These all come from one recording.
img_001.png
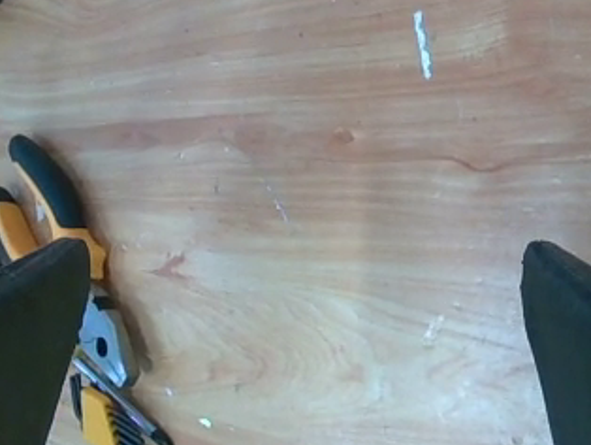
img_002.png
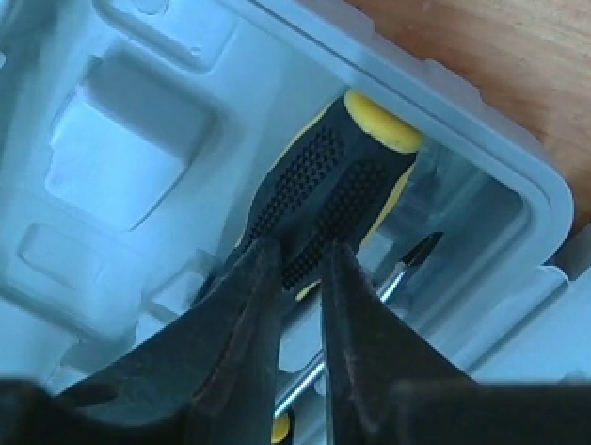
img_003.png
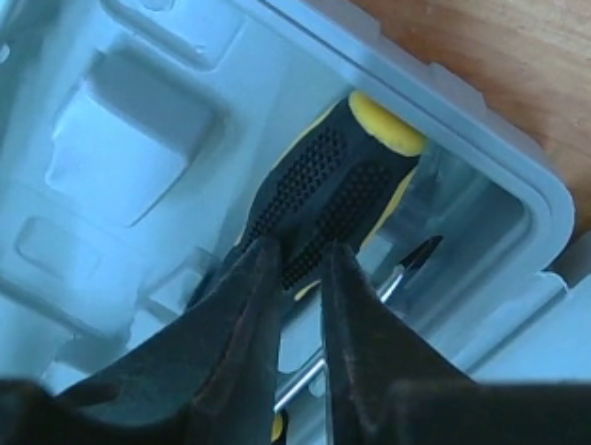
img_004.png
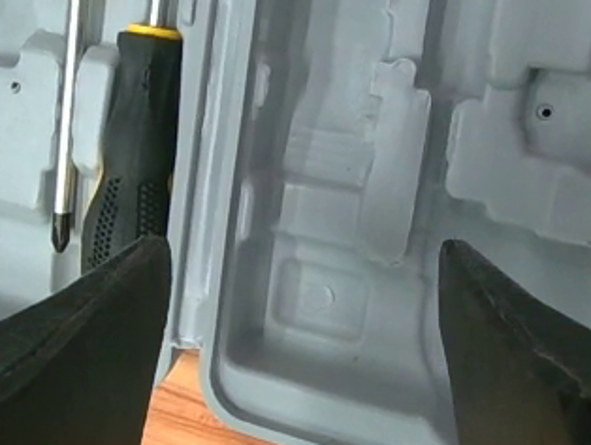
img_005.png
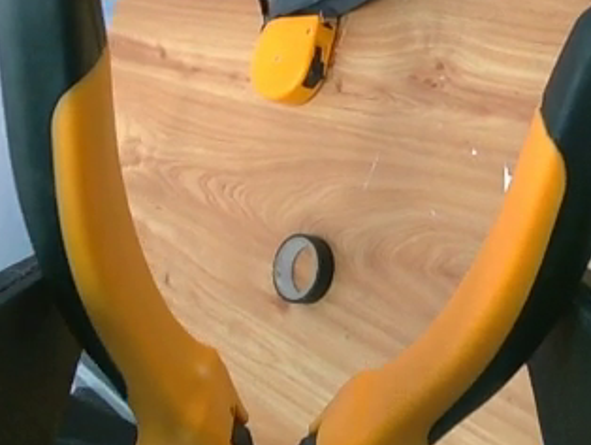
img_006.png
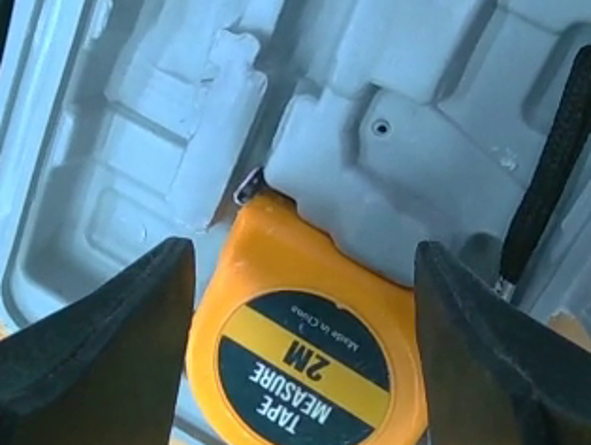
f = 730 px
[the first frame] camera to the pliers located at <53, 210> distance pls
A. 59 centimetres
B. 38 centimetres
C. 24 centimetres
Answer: B
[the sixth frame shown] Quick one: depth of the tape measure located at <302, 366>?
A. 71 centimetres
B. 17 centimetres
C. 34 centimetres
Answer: B
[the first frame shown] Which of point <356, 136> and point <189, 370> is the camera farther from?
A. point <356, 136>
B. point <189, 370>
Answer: B
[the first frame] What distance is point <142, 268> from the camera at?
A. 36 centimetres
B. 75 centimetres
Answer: A
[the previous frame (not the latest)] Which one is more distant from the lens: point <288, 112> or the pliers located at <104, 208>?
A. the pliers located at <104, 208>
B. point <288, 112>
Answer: B
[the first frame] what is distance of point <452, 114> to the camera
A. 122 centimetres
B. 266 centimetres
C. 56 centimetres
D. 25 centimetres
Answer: D
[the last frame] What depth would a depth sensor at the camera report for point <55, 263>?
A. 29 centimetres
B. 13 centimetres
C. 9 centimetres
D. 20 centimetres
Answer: D
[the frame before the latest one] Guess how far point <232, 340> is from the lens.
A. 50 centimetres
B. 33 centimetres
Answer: A
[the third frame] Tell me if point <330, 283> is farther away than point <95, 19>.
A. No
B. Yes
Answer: A
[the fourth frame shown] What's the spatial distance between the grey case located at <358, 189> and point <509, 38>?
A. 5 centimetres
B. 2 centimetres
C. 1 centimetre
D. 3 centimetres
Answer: A
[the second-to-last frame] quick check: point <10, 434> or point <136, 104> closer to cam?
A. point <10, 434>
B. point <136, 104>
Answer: A
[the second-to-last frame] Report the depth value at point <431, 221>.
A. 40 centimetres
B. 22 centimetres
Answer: A
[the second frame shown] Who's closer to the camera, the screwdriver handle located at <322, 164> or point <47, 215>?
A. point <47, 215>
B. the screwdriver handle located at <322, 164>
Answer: B
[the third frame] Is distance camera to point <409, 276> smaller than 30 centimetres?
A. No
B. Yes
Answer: B
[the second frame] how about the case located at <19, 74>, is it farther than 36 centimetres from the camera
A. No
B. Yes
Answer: A
